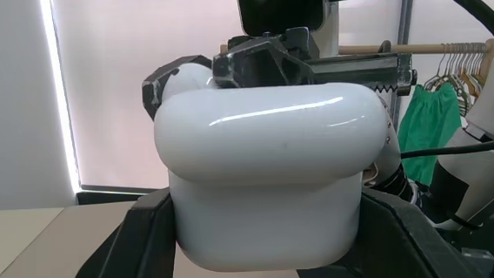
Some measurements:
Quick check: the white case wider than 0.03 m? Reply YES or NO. YES.
